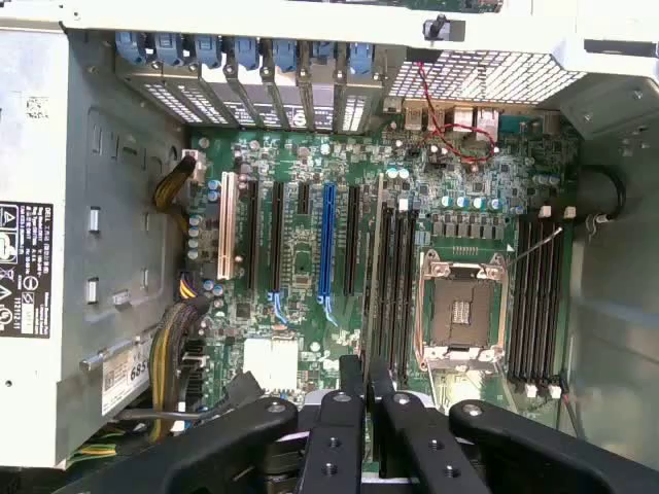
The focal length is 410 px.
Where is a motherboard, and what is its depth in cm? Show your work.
Location: (335, 246)
Edges: (186, 250), (515, 269)
Apparent size = √((515 − 186)² + (269 − 250)²) = 330 px
Real size ≈ 27.2 cm
Depth = focal length × real size ÷ apparent size = 410 × 27.2 ÷ 330 = 33.8 cm
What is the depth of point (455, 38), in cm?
18.2
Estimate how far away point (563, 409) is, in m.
0.339
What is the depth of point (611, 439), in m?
0.298
